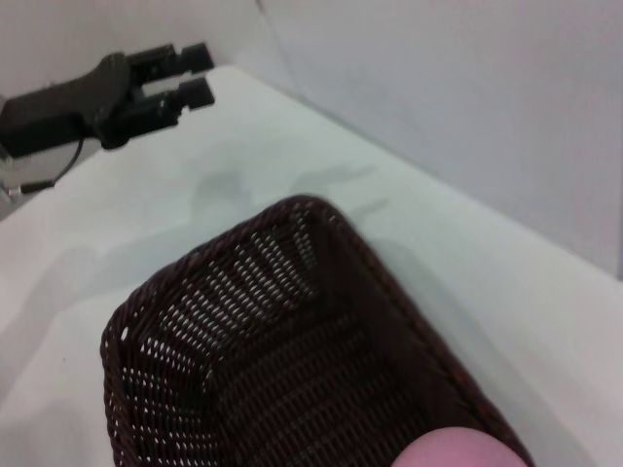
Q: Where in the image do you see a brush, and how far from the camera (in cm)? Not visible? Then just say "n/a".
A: n/a
Q: Can you tell if the spot at (296, 214) is more than 20 centimeters away from the camera?
A: yes
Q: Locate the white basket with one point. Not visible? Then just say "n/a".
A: n/a
Q: Find the basket. Give the pixel, then the depth in cm. Not visible? Then just say "n/a".
A: (283, 361), 53 centimeters
Q: Could you check if the spot at (151, 338) is closer to the camera than 30 centimeters?
A: no
